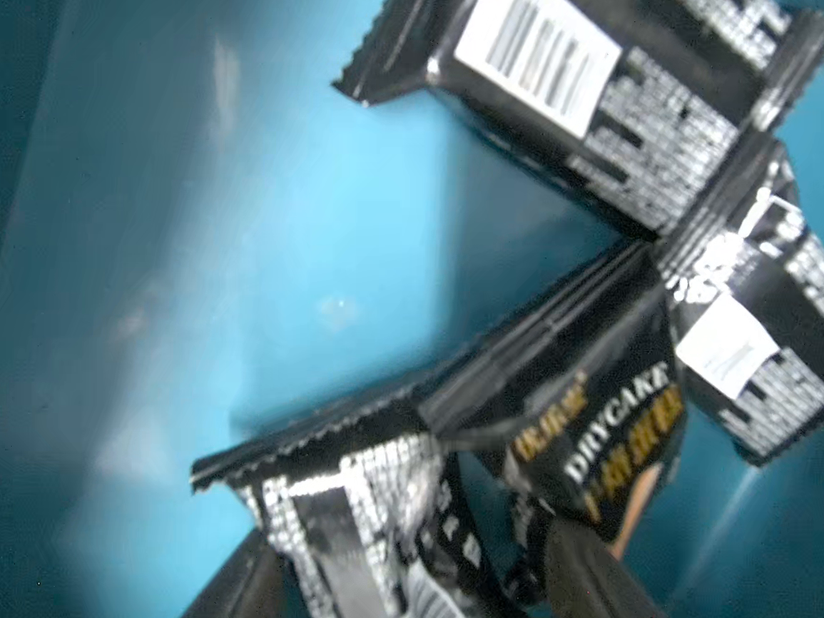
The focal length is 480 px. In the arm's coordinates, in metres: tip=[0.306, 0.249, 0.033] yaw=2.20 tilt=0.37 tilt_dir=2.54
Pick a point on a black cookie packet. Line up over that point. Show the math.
Black cookie packet: at (383, 569)
Where the gripper would land: (408, 556)
Error right in the image ≈ -0.007 m
Error up in the image ≈ 0.004 m
Image right, in the arm's axes = (cos(yaw), sin(yaw)) = (cos(2.20), sin(2.20)) = (-0.589, 0.808)
Image up, in the arm's axes = (-sin(yaw), cos(yaw)) = (-0.808, -0.589)
Move = error right × image right + error up × image up = -0.007 × (-0.589, 0.808) + 0.004 × (-0.808, -0.589) = (0.001, -0.008) m
Target = tip + move = (0.306, 0.249) + (0.001, -0.008) = (0.307, 0.241) m
Length of the move = √(0.001² + (-0.008)²) = 0.008 m
Lined up before moving (within 0.02 m)? 0.008 < 0.02, so yes
